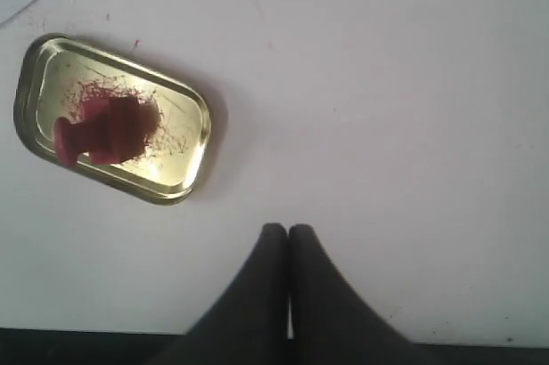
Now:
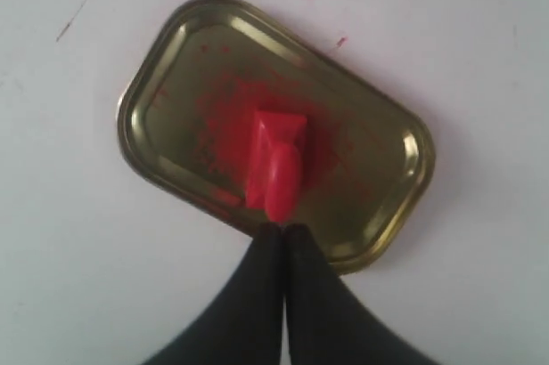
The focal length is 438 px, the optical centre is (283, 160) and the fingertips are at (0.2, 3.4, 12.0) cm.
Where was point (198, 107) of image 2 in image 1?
[61, 105]
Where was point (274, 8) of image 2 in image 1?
[90, 31]
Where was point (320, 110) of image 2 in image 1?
[135, 92]
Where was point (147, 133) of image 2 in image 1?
[37, 126]
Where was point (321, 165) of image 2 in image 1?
[146, 130]
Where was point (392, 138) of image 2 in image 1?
[187, 103]
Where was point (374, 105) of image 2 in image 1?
[167, 82]
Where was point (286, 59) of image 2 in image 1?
[104, 63]
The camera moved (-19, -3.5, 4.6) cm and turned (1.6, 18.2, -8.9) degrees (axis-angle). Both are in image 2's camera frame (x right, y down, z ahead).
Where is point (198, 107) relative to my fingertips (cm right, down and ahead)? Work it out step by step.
Same point in image 1: (61, 105)
Lens distortion: small
Corrected for the turn = (61, 105) rotated by (-1.6, -18.2, 8.9) degrees = (-139, 50)
Disparity in x = -139 - 198 = -337 px
Pixels from centre = -139 - 283 = -422 px
Depth = (focal length * move right - pixels from centre * move ahead) / disparity = (438 * (-19) - (-422) * 4.6) / (-337) = (-8322 - (-1941.2)) / (-337) = -6380.8 / (-337) = 18.9 cm
Right of the camera = (x - centre x) * depth / focal length = (198 - 283) * 18.9 / 438 = -3.7 cm
Down from the camera = (y - centre y) * depth / focal length = (107 - 160) * 18.9 / 438 = -2.3 cm
From the fingertips = (right, down, depth) - fingertips = (-3.7, -2.3, 18.9) - (0.2, 3.4, 12.0) = (-3.9, -5.7, 6.9) cm
Between the fingers? no
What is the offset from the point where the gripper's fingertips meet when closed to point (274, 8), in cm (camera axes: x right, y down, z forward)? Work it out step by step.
Same point in image 1: (90, 31)
Lens distortion: small
Corrected for the turn = (90, 31) rotated by (-1.6, -18.2, 8.9) degrees = (-78, -29)
Disparity in x = -78 - 274 = -352 px
Pixels from centre = -78 - 283 = -361 px
Depth = (focal length * move right - pixels from centre * move ahead) / disparity = (438 * (-19) - (-361) * 4.6) / (-352) = (-8322 - (-1660.6)) / (-352) = -6661.4 / (-352) = 18.9 cm
Right of the camera = (x - centre x) * depth / focal length = (274 - 283) * 18.9 / 438 = -0.4 cm
Down from the camera = (y - centre y) * depth / focal length = (8 - 160) * 18.9 / 438 = -6.6 cm
From the fingertips = (right, down, depth) - fingertips = (-0.4, -6.6, 18.9) - (0.2, 3.4, 12.0) = (-0.6, -10.0, 6.9) cm
Between the fingers? no
